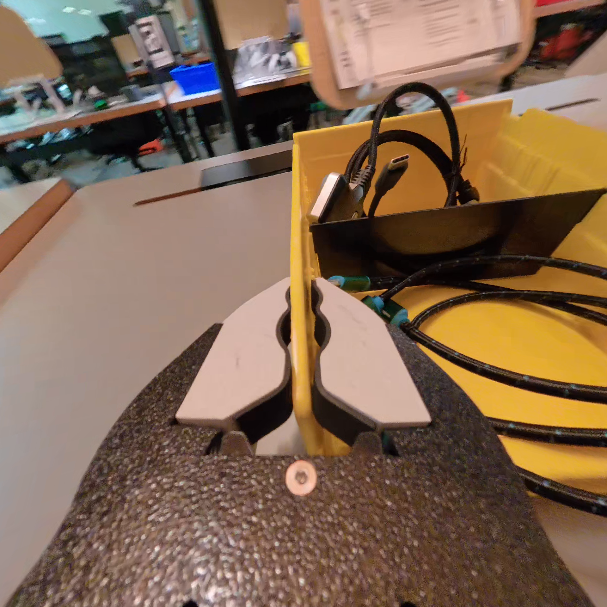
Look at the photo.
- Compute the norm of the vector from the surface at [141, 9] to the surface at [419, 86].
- 1562 mm
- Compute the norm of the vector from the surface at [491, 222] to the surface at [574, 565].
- 188 mm
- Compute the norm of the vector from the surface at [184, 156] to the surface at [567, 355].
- 1957 mm
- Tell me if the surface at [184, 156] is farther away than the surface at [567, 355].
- yes
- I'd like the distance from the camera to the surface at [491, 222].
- 182 mm
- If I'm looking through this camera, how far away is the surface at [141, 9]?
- 1062 mm
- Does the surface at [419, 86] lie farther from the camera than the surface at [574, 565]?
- yes
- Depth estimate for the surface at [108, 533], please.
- 42 mm
